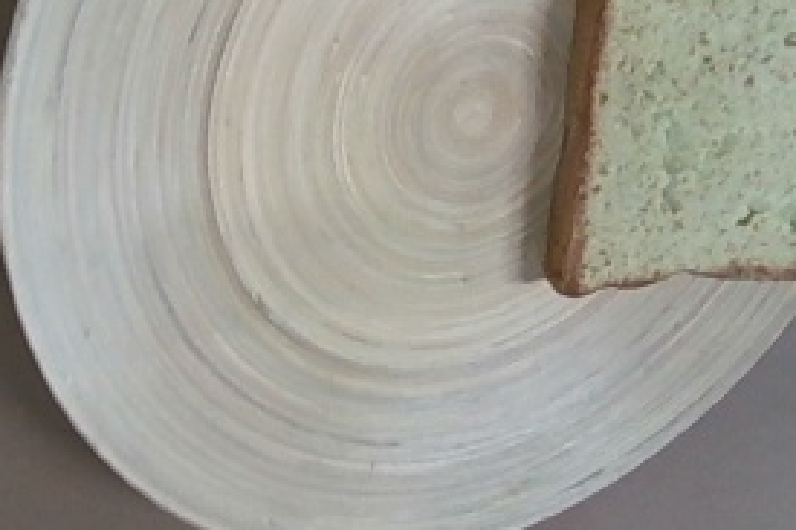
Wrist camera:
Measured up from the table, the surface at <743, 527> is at 0.000 meters.
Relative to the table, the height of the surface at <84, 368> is 0.037 meters.
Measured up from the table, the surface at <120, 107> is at 0.027 meters.
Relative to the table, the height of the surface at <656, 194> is 0.036 meters.
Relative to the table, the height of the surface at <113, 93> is 0.028 meters.
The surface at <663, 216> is 0.037 meters above the table.
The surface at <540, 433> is 0.027 meters above the table.
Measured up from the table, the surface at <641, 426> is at 0.036 meters.
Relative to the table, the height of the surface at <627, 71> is 0.032 meters.
